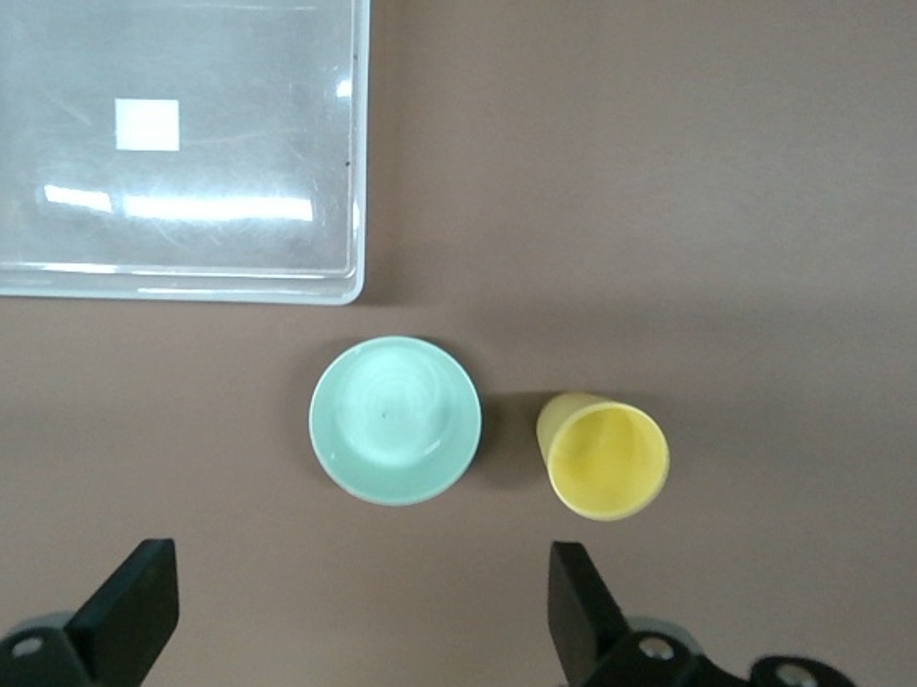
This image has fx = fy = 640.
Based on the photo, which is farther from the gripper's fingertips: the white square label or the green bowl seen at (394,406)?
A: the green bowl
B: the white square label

B

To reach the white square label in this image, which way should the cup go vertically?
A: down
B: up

B

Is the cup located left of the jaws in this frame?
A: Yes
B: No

B

